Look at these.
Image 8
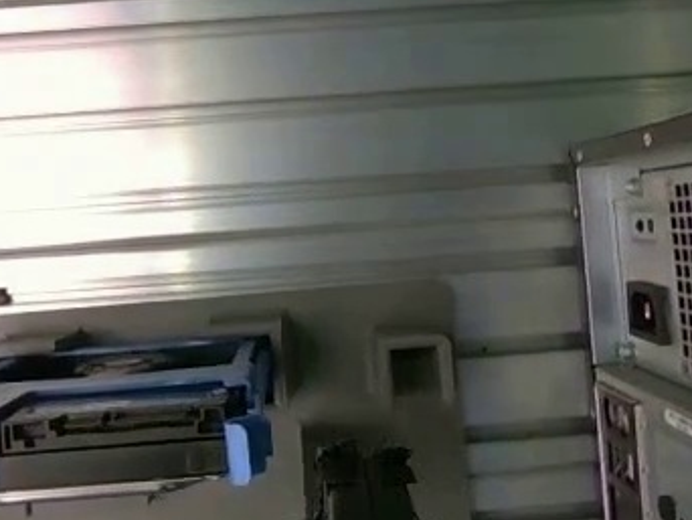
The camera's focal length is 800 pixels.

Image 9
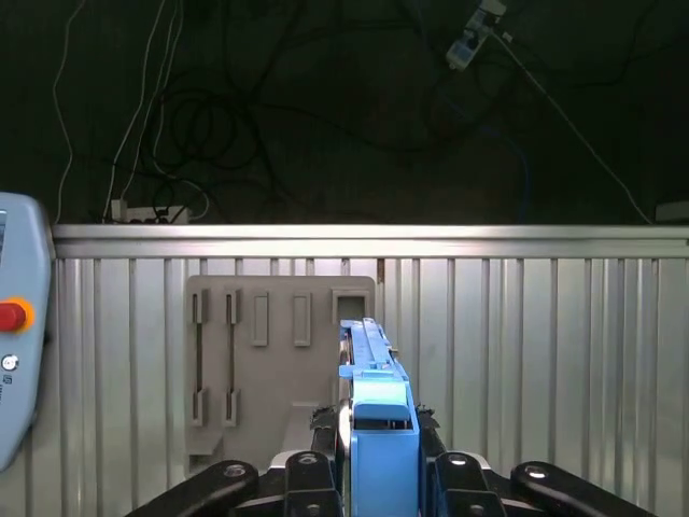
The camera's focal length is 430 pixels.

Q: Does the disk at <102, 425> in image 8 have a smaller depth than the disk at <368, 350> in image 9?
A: no
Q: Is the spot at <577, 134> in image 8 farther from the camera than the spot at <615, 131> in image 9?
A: no
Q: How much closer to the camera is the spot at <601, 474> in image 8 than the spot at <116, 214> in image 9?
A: 35.1 inches
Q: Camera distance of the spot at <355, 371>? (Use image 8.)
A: about 14.7 inches
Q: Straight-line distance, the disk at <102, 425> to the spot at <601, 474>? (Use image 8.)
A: about 9.6 inches
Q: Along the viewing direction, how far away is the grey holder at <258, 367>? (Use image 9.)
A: about 18.5 inches
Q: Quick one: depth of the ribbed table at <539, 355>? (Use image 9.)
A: about 19.1 inches
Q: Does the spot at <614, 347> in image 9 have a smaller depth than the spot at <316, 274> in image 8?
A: no
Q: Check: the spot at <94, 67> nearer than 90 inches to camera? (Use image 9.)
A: yes
